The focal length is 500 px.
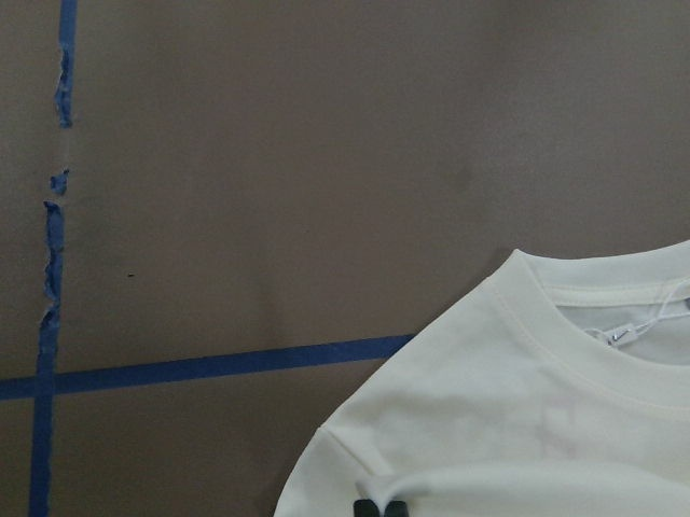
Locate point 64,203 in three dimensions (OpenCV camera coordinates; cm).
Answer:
(-15.4, -3.2, 27.4)

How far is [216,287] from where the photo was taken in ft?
0.854

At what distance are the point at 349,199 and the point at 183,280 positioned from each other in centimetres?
9.8

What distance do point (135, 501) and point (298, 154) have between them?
19.2cm

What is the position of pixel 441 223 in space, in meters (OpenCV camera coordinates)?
(0.052, -0.020, 0.270)

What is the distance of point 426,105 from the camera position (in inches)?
11.44

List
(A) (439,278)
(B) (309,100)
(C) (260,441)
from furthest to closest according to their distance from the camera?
(B) (309,100), (A) (439,278), (C) (260,441)

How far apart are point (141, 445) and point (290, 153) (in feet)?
0.552

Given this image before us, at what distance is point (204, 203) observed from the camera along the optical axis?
0.899 ft

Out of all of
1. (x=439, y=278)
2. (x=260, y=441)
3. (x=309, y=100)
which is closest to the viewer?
(x=260, y=441)

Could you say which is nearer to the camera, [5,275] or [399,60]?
[5,275]

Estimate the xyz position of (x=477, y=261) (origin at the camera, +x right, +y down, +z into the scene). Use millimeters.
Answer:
(69, 0, 264)

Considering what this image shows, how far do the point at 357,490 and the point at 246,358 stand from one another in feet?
0.267

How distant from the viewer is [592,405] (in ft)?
0.788

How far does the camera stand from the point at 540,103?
29.1 centimetres

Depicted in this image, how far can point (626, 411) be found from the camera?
23.9 cm

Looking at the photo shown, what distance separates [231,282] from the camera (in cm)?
26.1

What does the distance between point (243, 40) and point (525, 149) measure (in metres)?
0.180

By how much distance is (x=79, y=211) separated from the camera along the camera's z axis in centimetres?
27.3

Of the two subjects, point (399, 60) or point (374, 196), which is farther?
point (399, 60)

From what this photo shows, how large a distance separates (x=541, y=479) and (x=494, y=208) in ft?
0.448

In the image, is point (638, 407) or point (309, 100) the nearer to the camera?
point (638, 407)

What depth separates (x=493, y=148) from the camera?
0.282 meters
